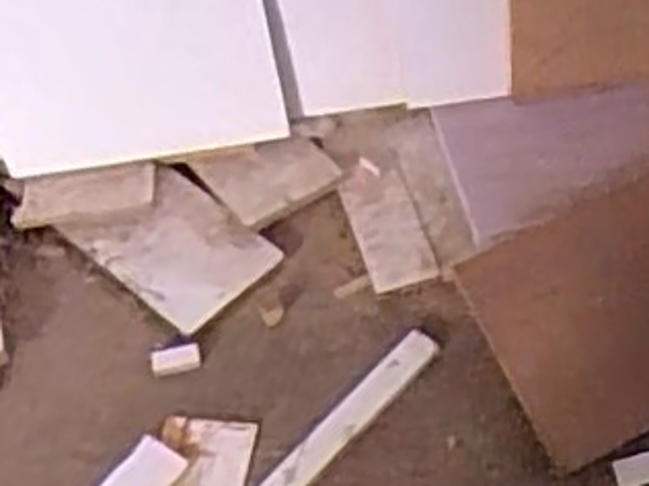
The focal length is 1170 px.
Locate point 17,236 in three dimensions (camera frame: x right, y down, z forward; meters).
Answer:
(-0.446, -0.010, 1.864)

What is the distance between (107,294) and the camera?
5.765ft

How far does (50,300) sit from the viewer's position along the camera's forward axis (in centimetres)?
180.5

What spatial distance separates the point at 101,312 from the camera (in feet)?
5.744

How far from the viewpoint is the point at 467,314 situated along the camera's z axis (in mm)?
1655

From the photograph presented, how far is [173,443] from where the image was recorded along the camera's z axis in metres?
1.608

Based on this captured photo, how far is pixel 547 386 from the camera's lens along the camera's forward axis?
159.8 centimetres

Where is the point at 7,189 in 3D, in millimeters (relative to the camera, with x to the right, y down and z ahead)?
(-467, -82, 1888)

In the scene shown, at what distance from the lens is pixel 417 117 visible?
1856mm

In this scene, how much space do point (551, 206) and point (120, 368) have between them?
0.656 meters

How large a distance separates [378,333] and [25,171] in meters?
0.609

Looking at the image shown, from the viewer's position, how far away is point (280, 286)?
1.707m

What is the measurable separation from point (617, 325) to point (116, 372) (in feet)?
2.262

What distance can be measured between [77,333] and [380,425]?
457 mm

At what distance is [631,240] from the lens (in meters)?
1.616

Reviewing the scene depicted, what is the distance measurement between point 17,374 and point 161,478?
27.5 cm

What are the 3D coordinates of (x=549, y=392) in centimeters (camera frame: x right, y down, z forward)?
(30.8, 20.7, 159.4)

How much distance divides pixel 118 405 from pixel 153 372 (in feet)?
0.201
